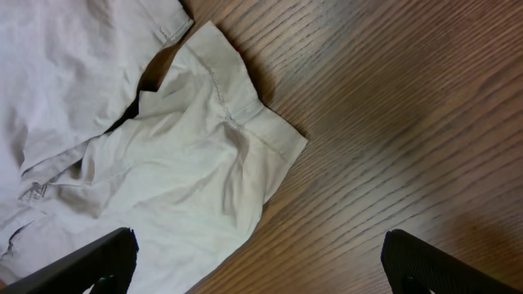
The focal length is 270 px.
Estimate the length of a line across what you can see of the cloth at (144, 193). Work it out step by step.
Physical size ≈ 18.8 cm
Edge pixels: (94, 138), (214, 268)
Size in the image = √((214 − 94)² + (268 − 138)²) = 177 px
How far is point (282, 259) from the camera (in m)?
0.279
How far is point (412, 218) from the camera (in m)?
0.230
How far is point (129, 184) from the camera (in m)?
0.272
